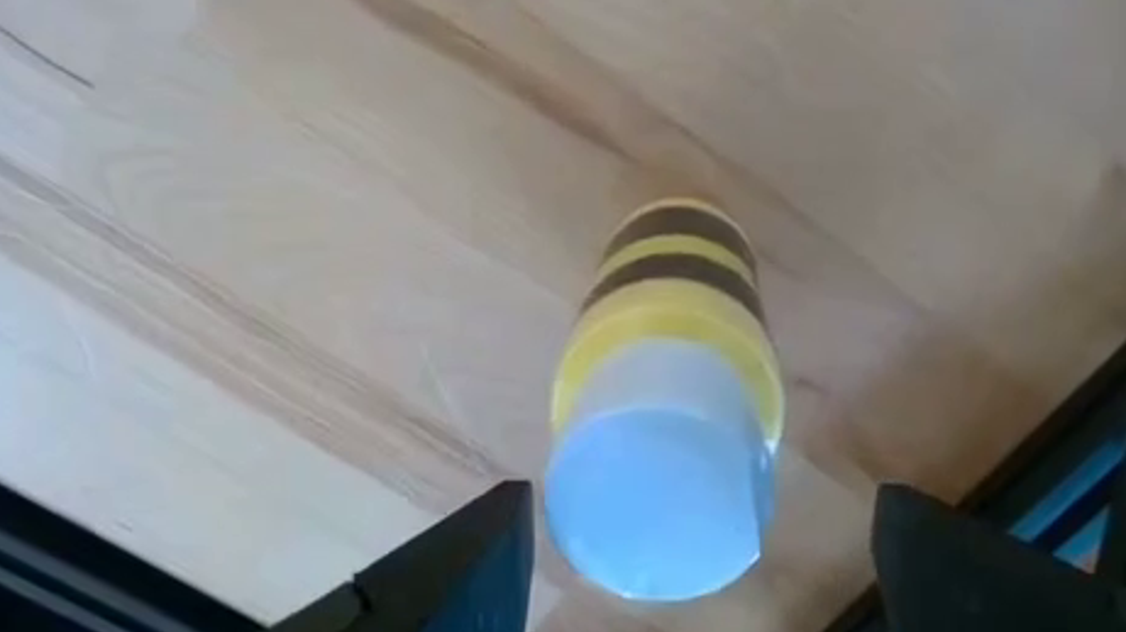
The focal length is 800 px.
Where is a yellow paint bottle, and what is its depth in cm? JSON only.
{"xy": [668, 401], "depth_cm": 9.1}
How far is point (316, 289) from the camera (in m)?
0.189
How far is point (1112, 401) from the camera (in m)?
0.175
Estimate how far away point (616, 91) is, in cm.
16.6
